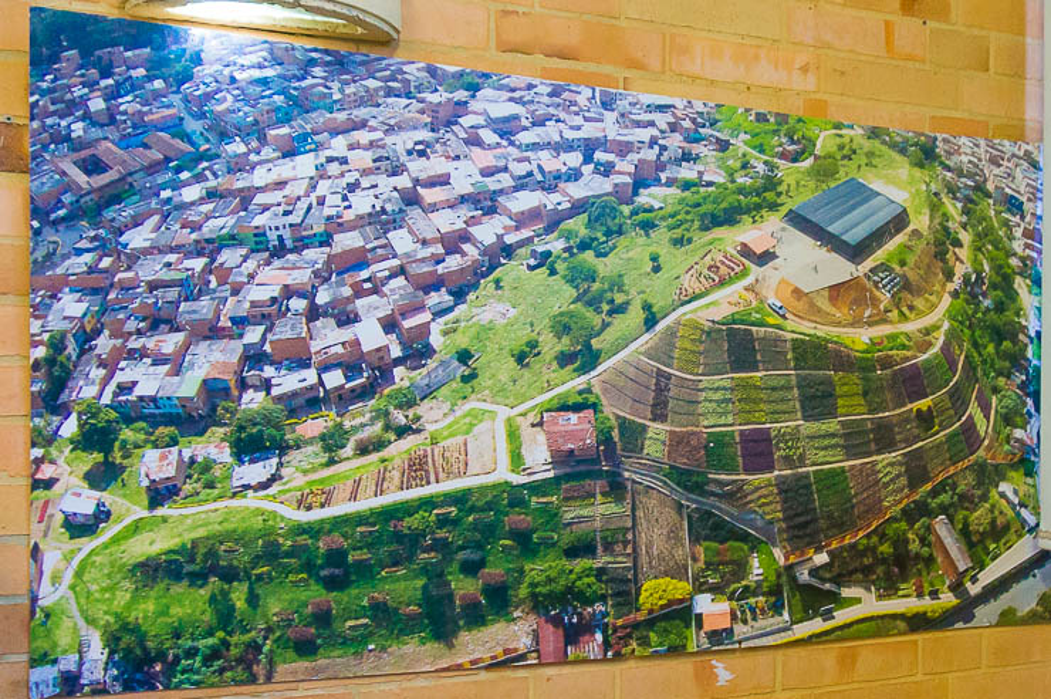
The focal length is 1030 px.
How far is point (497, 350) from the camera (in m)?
1.272
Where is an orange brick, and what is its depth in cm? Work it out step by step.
Location: (578, 40)
Edge pixels: (496, 27), (662, 51)
Size in the image = √((662 - 496)² + (51 - 27)²) = 168 px
Real size ≈ 22.0 cm
Depth = focal length × real size / size in the image = 1030 × 22.0 / 168 = 134.9 cm
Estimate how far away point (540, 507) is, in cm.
127.2
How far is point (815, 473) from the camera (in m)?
1.404
